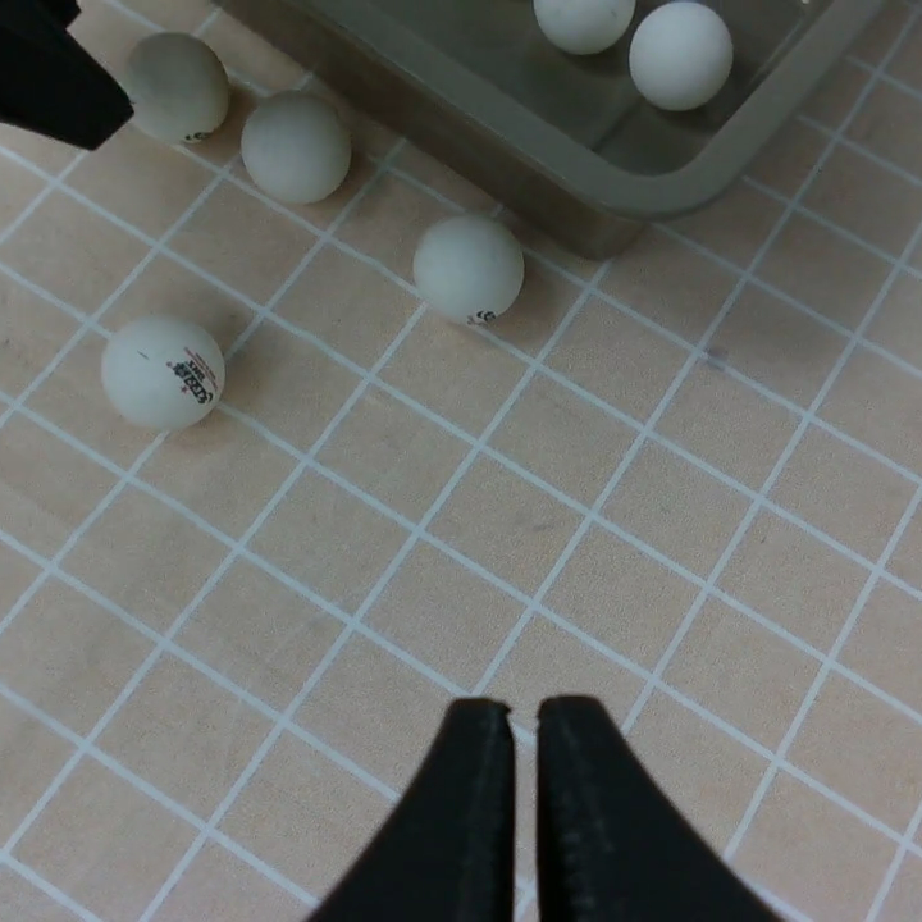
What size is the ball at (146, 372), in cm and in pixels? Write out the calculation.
Real span ≈ 3.9 cm
Opposite edges: (101, 372), (224, 372)
Span in pixels = 224 - 101 = 123 px
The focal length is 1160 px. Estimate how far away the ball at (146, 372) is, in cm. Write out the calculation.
Distance = focal length * real span / span in pixels = 1160 * 3.9 / 123 = 36.8 cm
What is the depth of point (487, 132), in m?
0.360
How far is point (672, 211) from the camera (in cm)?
35.4
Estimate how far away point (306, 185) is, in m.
0.426
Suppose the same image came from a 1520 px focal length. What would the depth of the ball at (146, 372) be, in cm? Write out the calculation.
Distance = focal length * real span / span in pixels = 1520 * 3.9 / 123 = 48.2 cm
